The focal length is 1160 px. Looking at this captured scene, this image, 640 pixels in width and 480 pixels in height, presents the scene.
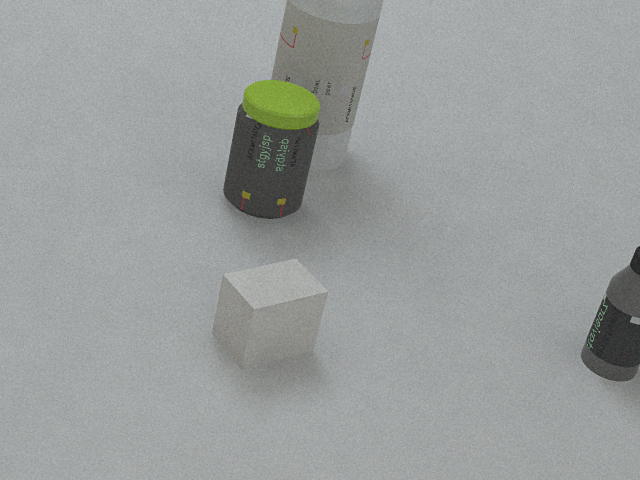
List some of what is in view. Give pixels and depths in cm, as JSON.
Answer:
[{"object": "block", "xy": [268, 313], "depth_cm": 83.6}]

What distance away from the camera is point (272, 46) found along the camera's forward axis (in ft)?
4.440

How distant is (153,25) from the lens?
1.335 metres

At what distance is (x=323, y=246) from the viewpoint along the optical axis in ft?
3.335

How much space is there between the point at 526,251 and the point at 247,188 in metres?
0.270

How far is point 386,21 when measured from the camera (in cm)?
149.2

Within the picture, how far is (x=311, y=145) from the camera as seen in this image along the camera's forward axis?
3.313 feet

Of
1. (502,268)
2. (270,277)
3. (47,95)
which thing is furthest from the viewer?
(47,95)

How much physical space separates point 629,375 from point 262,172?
13.79 inches

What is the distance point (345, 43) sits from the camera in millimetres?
1055

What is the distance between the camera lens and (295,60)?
1.071 m

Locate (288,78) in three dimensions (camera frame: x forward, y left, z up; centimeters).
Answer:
(108.4, 2.9, 15.1)

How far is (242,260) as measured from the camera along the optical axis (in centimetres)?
97.3

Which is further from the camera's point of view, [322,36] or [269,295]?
[322,36]

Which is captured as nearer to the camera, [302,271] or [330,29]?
[302,271]

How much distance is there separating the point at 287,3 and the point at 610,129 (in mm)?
472

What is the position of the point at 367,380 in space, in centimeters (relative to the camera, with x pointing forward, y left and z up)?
(87.4, -3.6, -10.6)

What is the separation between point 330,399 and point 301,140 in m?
0.251
